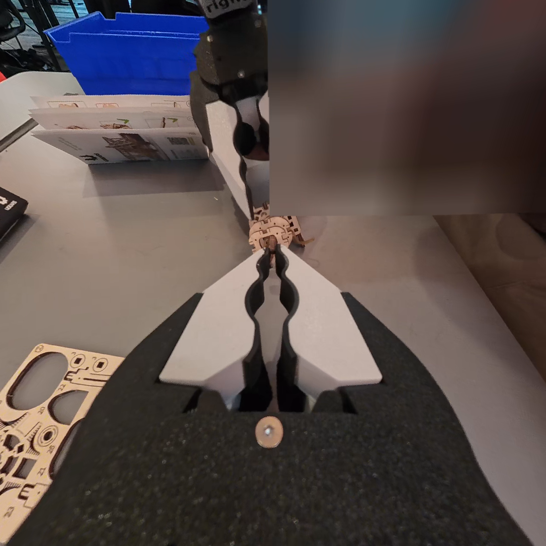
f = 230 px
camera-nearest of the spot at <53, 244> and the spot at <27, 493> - the spot at <27, 493>
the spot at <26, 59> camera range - 86.9 inches
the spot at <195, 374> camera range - 2.6 inches
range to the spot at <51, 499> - 1.7 inches
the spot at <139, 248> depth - 9.1 inches
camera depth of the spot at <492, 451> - 5.7 inches
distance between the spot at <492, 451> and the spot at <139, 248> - 12.5 inches
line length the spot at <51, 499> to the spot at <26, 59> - 150.3 inches
